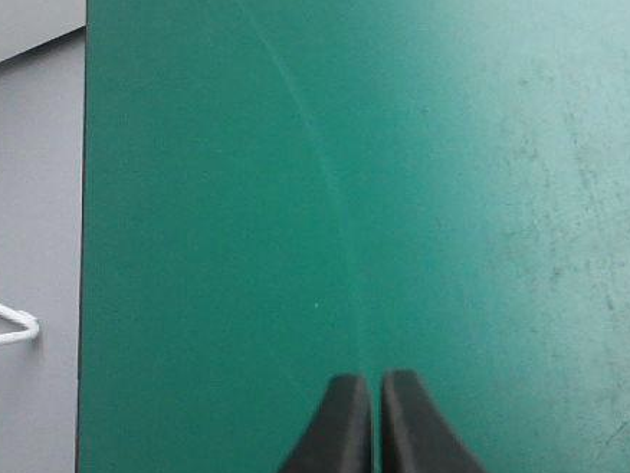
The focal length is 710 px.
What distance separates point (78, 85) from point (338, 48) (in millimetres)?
1364

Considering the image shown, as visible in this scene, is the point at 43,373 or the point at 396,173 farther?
the point at 43,373

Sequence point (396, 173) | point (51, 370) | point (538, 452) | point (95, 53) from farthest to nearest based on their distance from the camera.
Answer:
1. point (51, 370)
2. point (95, 53)
3. point (396, 173)
4. point (538, 452)

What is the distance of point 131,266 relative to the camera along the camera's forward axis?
1.702ft

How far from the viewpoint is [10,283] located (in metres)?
1.61

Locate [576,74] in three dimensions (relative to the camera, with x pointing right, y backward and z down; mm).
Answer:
(168, -450, -105)

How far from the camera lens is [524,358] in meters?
0.40

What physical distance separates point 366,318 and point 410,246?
54 millimetres

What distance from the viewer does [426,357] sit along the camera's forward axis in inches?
16.60

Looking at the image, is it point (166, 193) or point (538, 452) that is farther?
point (166, 193)

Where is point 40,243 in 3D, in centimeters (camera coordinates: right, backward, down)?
(-59.7, -161.7, 1.6)

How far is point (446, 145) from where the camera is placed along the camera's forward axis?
464mm

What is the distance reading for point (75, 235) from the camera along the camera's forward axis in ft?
5.23

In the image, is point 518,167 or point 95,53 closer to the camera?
point 518,167

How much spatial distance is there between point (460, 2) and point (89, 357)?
358mm

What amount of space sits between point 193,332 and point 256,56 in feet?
0.70

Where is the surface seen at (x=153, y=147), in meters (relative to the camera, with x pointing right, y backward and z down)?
(-0.121, -0.548, -0.067)

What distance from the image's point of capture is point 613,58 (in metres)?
0.45

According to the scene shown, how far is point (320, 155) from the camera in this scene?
494mm

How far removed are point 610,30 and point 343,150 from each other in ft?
0.63

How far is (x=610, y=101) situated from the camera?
0.43 metres

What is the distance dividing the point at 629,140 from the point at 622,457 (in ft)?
0.61

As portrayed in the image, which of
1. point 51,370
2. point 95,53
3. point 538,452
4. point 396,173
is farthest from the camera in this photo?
point 51,370
